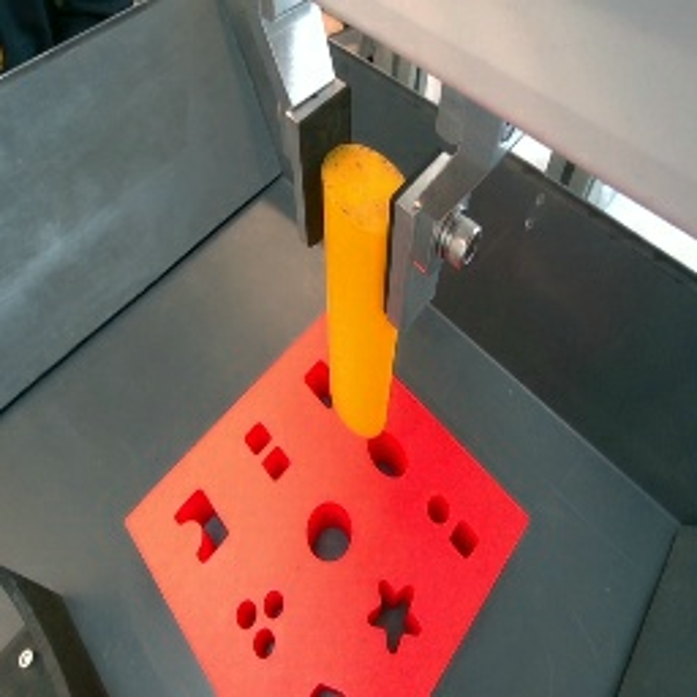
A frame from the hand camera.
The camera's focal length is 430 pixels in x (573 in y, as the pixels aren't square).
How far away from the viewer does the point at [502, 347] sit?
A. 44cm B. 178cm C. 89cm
A. 44cm

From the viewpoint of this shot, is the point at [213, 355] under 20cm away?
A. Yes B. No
B. No

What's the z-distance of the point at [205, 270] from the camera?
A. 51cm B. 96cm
A. 51cm

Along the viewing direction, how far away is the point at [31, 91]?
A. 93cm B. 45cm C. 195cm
B. 45cm

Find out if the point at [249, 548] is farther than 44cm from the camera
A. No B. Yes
A. No

